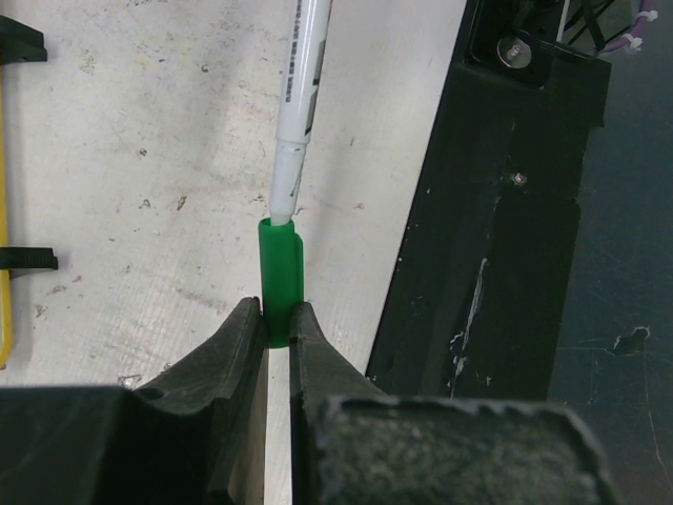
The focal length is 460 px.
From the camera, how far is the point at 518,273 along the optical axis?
0.355 m

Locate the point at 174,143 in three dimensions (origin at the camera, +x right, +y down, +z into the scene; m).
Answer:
(-0.114, -0.076, 0.311)

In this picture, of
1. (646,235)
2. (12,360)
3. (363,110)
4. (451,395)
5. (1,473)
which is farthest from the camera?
(646,235)

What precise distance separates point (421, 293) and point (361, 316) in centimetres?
4.8

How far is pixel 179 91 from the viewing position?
31.8 cm

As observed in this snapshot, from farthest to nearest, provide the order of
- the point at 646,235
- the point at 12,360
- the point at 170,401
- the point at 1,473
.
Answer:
the point at 646,235
the point at 12,360
the point at 170,401
the point at 1,473

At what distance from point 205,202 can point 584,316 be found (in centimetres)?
29.5

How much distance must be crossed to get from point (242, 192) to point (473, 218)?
174 mm

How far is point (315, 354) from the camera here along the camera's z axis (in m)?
0.096

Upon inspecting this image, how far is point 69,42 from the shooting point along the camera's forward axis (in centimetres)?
30.6

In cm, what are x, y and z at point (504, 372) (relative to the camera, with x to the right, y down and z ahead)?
(12.0, 8.7, 33.8)

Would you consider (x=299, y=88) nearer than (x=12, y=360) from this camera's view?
Yes

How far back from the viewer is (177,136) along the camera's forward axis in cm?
31.2

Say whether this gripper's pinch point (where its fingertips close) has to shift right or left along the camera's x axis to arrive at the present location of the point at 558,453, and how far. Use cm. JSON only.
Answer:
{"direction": "right", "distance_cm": 3.5}

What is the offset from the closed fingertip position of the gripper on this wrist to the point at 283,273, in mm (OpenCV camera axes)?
(3, -13, -12)

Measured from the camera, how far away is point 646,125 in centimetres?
40.8

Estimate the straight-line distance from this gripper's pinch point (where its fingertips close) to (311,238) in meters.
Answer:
0.177

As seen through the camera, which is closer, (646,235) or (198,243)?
(198,243)

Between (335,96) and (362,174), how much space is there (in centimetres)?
6.4

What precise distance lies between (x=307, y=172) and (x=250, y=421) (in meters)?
0.263

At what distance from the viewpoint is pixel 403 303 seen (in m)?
0.330

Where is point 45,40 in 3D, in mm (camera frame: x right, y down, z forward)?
(-205, -150, 302)

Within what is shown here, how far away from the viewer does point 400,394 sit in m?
0.318

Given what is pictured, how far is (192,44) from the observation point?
0.327 m

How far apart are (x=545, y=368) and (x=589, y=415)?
4.7 cm

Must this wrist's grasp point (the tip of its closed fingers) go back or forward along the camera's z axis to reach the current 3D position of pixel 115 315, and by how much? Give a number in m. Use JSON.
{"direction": "forward", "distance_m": 0.134}

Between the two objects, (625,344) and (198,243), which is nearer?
(198,243)
